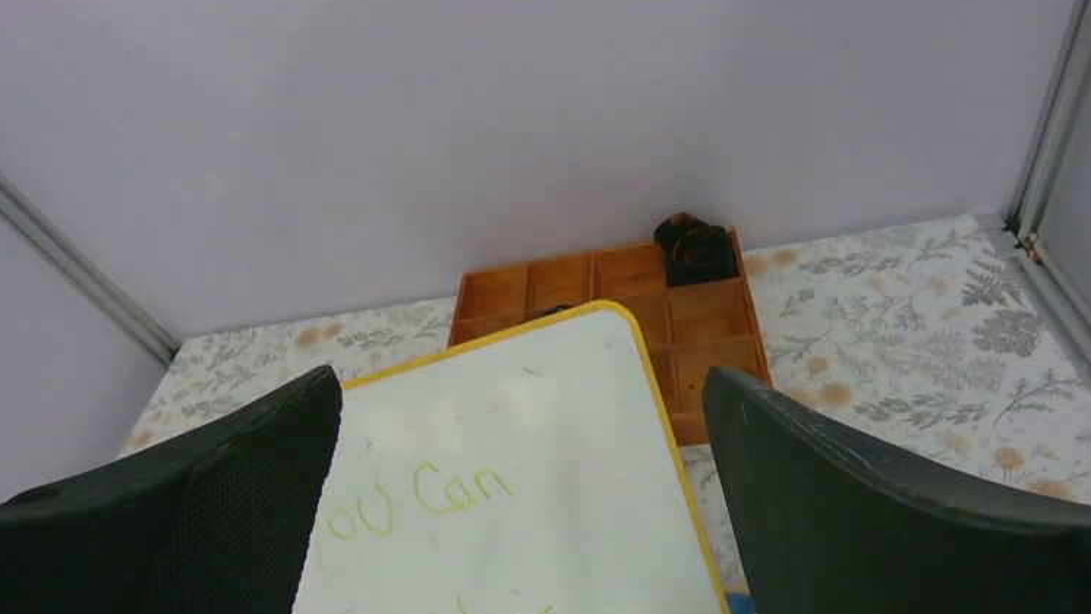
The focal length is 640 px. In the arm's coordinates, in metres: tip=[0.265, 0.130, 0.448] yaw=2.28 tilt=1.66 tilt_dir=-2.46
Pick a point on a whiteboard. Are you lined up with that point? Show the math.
Whiteboard: pixel (510, 529)
Where the gripper would land if it went straight down: below the picture
Error right in the picture ≈ -0.102 m
Error up in the picture ≈ 0.118 m
Picture right, in the arm's axes = (cos(yaw), sin(yaw)) = (cos(2.28), sin(2.28)) = (-0.651, 0.759)
Picture up, in the arm's axes = (-sin(yaw), cos(yaw)) = (-0.759, -0.651)
Move = error right * picture right + error up * picture up = -0.102 * (-0.651, 0.759) + 0.118 * (-0.759, -0.651) = (-0.023, -0.154) m
Goal = tip + move = (0.265, 0.130) + (-0.023, -0.154) = (0.242, -0.024) m
Length of the move = sqrt((-0.023)^2 + (-0.154)^2) = 0.156 m
Lined up (within 0.02 m)? 0.156 >= 0.02, so no
